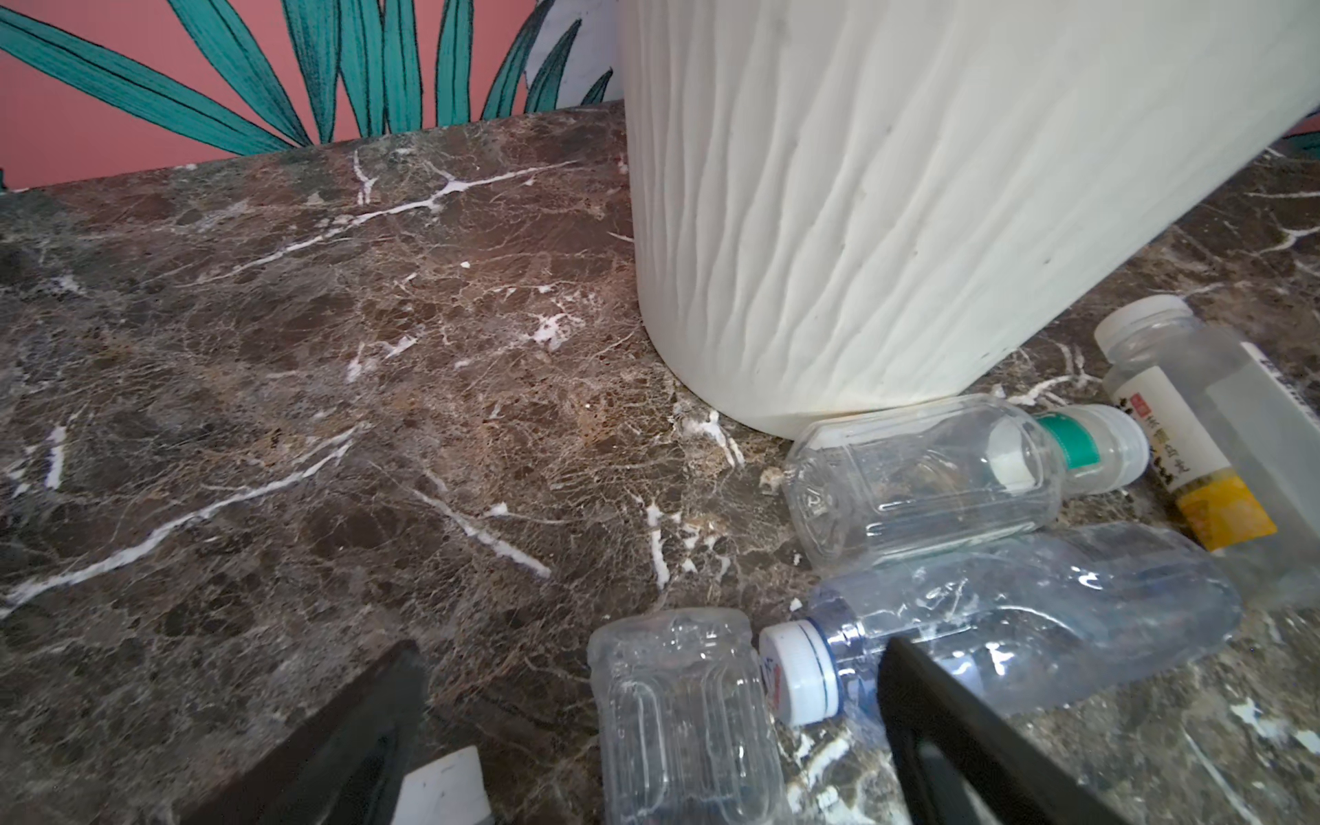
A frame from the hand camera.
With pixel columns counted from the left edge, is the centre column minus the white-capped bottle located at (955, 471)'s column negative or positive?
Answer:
negative
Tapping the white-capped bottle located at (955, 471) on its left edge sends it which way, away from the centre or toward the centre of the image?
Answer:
away from the centre
